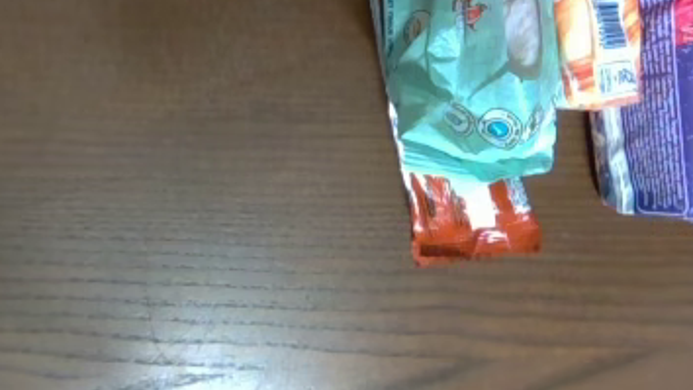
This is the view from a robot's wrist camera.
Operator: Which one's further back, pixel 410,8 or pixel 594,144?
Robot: pixel 594,144
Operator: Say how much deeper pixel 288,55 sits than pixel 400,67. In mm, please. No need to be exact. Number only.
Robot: 36
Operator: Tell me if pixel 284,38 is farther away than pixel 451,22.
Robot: Yes
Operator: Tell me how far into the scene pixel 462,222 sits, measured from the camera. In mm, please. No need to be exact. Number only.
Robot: 252
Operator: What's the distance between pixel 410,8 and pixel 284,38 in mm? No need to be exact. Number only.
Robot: 59
